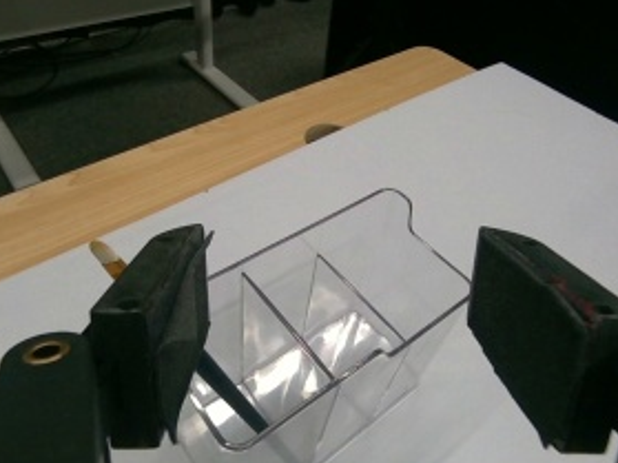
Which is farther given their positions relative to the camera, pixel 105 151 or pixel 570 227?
pixel 105 151

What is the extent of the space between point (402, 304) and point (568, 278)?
16.8 cm

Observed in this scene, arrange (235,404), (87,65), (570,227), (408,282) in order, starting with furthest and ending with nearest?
(87,65) > (570,227) > (408,282) > (235,404)

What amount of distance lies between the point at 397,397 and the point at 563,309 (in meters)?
0.20

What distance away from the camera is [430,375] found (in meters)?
0.28

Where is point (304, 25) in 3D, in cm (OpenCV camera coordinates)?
(-2.2, -93.9, 220.6)

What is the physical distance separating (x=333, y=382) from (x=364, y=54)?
1.41m

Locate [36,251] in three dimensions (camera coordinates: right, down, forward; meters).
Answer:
(-0.191, 0.014, 0.329)

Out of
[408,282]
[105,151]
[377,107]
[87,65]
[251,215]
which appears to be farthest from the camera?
[87,65]

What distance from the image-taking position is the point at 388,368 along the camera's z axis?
0.19m

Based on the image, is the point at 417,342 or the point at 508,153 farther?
the point at 508,153

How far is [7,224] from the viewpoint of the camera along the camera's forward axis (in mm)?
341

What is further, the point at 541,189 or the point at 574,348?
the point at 541,189

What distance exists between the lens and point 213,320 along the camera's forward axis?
19.7cm

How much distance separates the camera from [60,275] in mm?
294

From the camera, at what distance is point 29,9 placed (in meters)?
1.33

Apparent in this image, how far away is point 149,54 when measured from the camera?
1.87 m

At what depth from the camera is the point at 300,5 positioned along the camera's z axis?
2357mm

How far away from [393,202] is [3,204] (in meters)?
0.30

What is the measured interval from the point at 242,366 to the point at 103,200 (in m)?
0.20

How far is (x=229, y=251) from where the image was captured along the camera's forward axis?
324mm

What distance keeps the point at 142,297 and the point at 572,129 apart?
50.4 cm

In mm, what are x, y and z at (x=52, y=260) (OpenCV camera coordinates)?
(-165, 18, 301)
